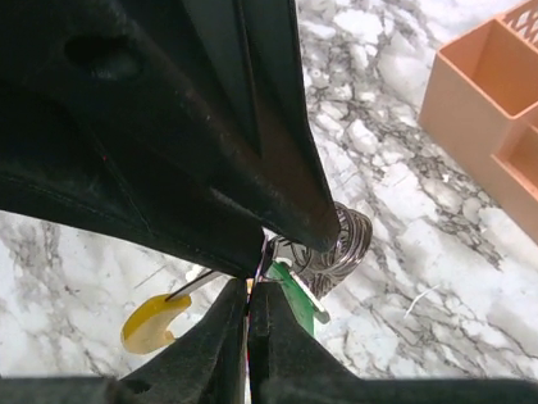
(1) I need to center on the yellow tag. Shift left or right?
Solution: left
